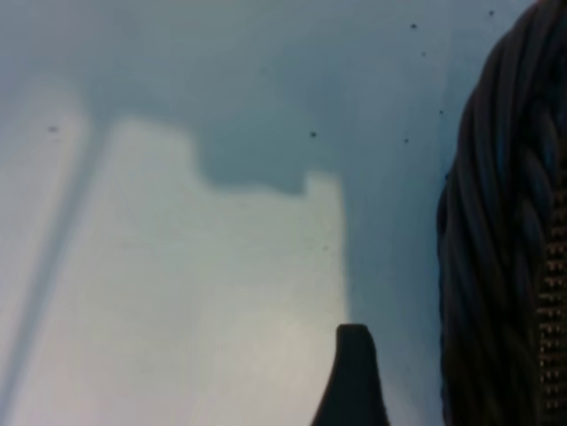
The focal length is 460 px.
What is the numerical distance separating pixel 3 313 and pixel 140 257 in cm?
6.0

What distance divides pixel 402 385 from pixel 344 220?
76mm

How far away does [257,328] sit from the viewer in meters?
0.19

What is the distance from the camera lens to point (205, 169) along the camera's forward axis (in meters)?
0.18

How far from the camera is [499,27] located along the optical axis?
168 mm

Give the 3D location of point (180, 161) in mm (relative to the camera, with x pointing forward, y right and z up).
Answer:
(175, -42, 15)

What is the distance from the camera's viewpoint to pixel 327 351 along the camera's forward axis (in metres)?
0.19

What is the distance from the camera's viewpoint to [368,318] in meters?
0.19

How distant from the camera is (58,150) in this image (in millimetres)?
173

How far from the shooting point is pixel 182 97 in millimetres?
171

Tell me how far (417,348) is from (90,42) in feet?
0.57

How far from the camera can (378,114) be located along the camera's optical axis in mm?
174

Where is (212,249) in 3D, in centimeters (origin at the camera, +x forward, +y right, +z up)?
(18.2, -3.1, -1.9)

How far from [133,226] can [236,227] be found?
0.131 ft

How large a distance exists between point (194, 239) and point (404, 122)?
0.09 meters

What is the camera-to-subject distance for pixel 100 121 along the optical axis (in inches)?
6.76

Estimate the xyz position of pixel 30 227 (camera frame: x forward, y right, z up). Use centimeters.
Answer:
(17.8, -10.0, -1.0)

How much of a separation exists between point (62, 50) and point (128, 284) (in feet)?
0.30
